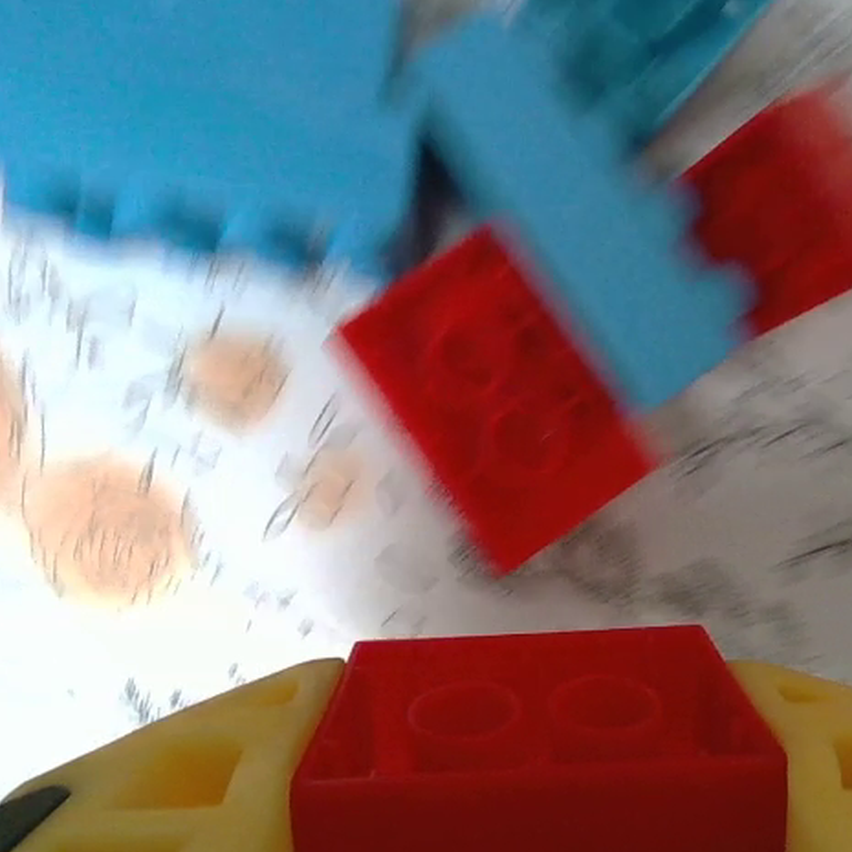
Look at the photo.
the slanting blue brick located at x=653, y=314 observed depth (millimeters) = 108
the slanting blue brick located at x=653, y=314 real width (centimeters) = 2.0
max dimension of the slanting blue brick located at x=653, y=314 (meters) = 0.063
